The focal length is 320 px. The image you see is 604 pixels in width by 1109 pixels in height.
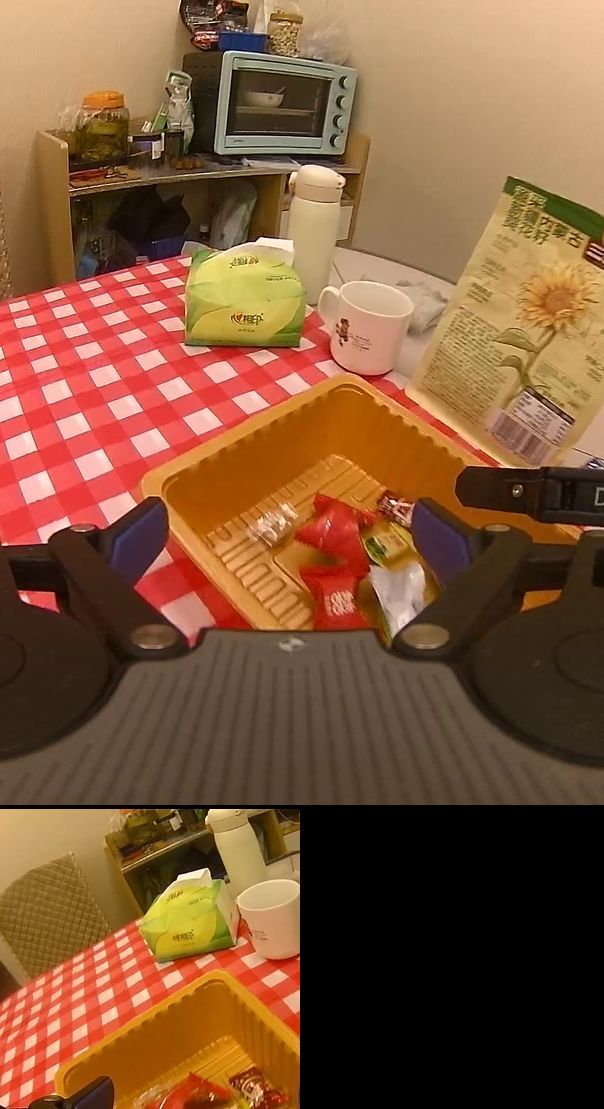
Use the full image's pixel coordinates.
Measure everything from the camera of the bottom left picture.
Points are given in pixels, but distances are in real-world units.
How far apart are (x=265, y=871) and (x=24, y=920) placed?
1032 mm

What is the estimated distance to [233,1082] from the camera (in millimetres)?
268

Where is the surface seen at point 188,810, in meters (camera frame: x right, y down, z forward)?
(0.127, -0.579, 1.139)

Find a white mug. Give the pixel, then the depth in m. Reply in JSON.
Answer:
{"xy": [276, 918], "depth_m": 0.355}

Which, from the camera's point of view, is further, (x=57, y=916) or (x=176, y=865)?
(x=176, y=865)

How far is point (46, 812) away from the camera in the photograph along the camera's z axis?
1264 mm

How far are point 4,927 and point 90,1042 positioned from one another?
3.225ft

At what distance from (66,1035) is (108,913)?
3.515 feet

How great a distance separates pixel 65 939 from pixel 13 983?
213.9cm

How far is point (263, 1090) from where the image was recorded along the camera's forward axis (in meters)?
0.240

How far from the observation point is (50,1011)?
590mm

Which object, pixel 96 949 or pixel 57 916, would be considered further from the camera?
pixel 57 916

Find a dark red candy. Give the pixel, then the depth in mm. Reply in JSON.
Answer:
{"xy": [255, 1089], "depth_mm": 245}

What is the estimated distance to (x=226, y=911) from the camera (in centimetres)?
46.2

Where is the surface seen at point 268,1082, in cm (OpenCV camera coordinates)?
(10.9, 11.4, 26.7)

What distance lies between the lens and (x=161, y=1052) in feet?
1.087

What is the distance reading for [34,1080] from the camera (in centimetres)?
44.7

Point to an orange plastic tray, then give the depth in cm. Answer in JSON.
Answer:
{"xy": [165, 1025], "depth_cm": 32.8}

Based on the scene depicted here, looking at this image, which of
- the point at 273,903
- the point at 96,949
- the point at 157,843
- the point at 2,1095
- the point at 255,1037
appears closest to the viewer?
the point at 255,1037

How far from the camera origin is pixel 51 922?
128.3cm
